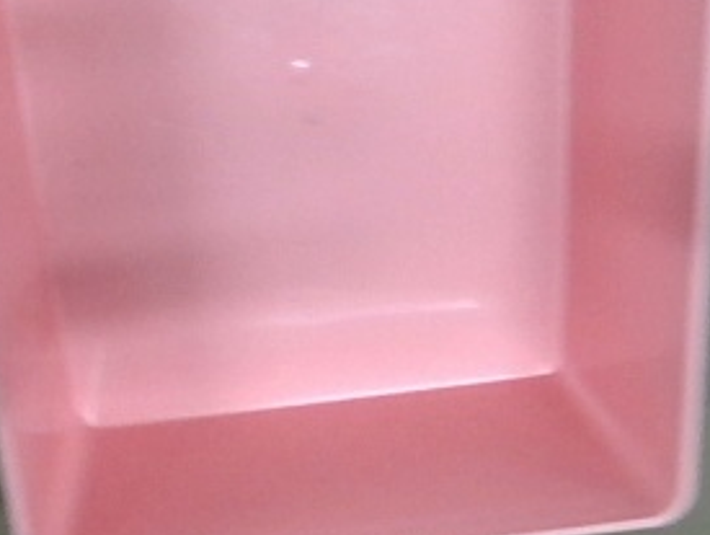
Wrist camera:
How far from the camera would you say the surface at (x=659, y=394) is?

0.380 m.

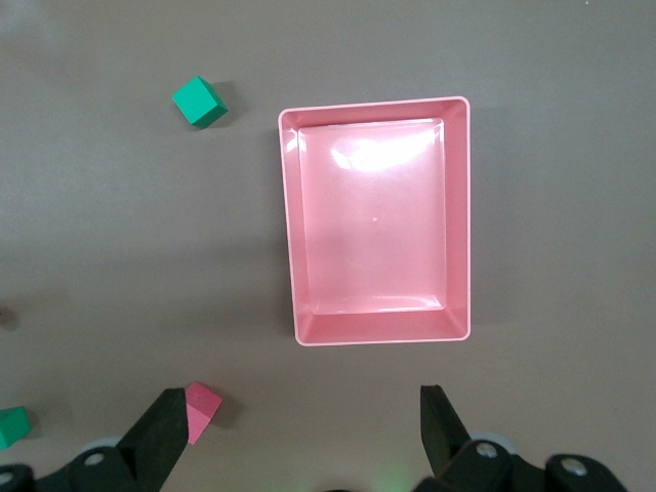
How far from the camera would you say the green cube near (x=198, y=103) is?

0.557 m.

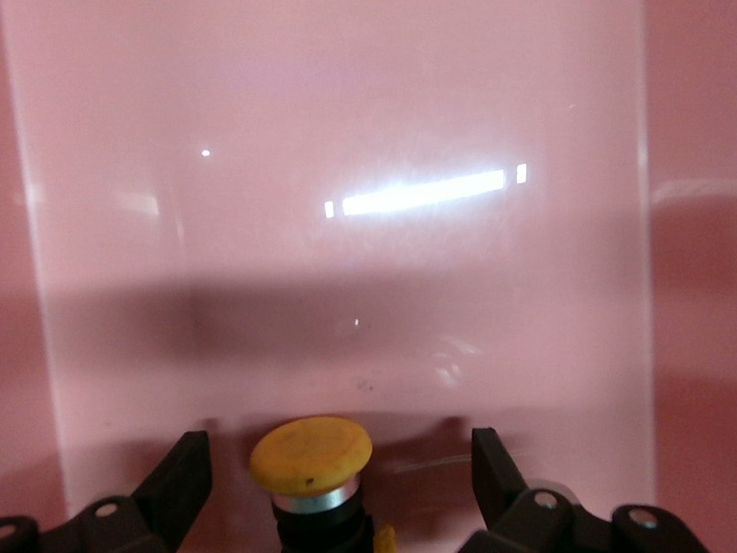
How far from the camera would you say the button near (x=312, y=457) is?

0.137 m.

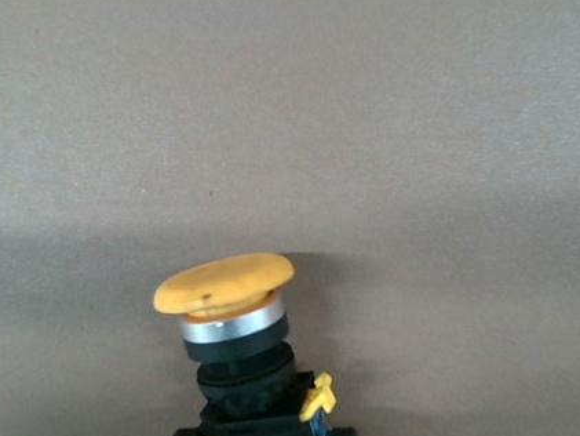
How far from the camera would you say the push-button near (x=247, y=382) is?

0.136 m.

